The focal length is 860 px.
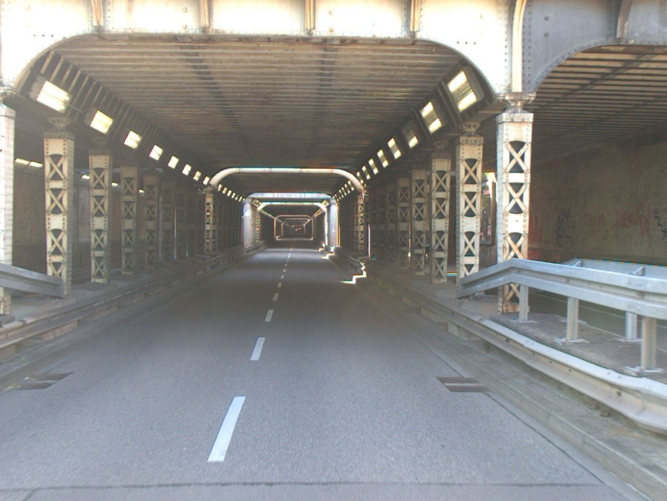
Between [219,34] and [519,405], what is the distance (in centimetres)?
708

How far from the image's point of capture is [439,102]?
57.4 ft

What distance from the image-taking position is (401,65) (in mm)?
15259

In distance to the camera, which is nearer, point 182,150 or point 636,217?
point 636,217

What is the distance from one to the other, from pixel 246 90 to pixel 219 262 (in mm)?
25168

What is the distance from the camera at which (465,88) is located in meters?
14.6

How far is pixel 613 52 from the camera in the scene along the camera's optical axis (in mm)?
13702

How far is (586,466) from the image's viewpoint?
651cm

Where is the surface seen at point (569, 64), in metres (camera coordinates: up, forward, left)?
(3.05, 14.80, -4.07)

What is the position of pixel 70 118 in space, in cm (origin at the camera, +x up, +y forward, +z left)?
(237, 1625, 497)

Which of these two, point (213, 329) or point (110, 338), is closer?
point (110, 338)

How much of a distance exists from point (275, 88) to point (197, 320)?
506 centimetres

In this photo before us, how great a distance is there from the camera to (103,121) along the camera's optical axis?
17864 millimetres

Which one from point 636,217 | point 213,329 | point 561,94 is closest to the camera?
point 213,329

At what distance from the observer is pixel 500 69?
1311cm

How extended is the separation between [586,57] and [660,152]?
918cm

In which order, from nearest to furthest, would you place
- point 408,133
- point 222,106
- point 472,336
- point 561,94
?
point 472,336 → point 561,94 → point 222,106 → point 408,133

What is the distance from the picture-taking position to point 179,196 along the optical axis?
33.4 metres

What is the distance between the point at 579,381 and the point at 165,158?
20565mm

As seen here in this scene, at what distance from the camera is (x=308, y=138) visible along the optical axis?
27.3 metres

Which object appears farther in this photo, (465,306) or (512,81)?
(465,306)

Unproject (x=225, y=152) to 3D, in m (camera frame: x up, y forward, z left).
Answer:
(3.48, 32.36, 4.05)

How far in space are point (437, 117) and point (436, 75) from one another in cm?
181
